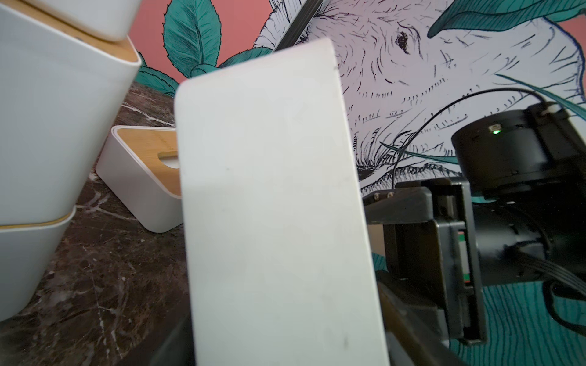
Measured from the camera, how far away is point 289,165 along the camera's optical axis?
6.2 cm

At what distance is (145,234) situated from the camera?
24.2cm

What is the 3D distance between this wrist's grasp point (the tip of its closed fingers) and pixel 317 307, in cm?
4.1

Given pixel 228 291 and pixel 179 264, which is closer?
pixel 228 291

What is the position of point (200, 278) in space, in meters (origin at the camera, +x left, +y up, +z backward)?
(0.027, -0.029, -0.063)

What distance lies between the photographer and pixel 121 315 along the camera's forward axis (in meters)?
0.175

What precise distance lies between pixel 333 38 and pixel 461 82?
1.156 ft

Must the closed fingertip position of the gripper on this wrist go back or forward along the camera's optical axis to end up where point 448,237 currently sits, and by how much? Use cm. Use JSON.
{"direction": "forward", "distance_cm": 2.8}

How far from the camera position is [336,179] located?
2.38 inches

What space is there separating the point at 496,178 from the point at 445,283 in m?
0.101

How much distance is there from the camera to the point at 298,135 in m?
0.062

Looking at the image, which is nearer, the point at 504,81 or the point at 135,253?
the point at 135,253

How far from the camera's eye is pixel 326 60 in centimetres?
6.3

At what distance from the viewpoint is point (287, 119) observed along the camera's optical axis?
6.2 centimetres

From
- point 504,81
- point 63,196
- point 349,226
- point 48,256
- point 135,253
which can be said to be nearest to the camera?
point 349,226

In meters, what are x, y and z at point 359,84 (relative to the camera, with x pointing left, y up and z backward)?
(-0.193, 0.233, -0.550)

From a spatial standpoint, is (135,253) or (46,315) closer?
(46,315)

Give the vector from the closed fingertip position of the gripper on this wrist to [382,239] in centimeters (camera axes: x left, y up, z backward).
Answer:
(-8.0, 0.1, -7.9)

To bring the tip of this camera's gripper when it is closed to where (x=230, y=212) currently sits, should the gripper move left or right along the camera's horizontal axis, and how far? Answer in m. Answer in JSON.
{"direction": "left", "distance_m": 0.018}

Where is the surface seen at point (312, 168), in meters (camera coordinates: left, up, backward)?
(-0.007, 0.003, -0.061)

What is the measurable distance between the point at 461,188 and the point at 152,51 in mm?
654

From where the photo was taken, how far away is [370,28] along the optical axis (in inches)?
21.72

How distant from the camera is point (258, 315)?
0.198 feet

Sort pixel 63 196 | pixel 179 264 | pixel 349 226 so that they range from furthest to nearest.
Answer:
1. pixel 179 264
2. pixel 63 196
3. pixel 349 226

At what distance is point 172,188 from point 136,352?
19.8 cm

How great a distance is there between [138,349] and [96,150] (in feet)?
0.290

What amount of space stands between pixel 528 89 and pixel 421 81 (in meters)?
0.174
